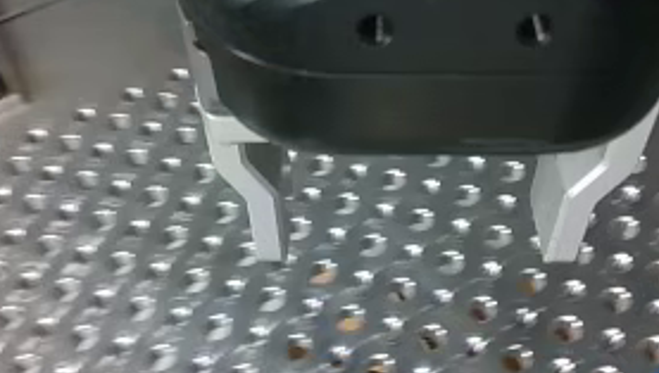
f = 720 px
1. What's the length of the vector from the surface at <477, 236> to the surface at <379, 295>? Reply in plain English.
Straight-line distance, the surface at <477, 236> to the surface at <379, 295>: 41 mm.
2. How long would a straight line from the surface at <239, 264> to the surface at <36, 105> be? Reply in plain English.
The straight-line distance between the surface at <239, 264> and the surface at <36, 105> is 115 mm.
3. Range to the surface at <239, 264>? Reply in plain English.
The range from the camera to the surface at <239, 264> is 257 mm.
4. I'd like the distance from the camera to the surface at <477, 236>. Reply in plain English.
Seen from the camera, the surface at <477, 236> lies at a depth of 255 mm.
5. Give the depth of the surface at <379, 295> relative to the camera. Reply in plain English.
The distance from the camera to the surface at <379, 295> is 246 mm.
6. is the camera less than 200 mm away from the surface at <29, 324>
No
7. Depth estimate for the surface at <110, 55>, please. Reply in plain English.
The scene depth at the surface at <110, 55> is 313 mm.
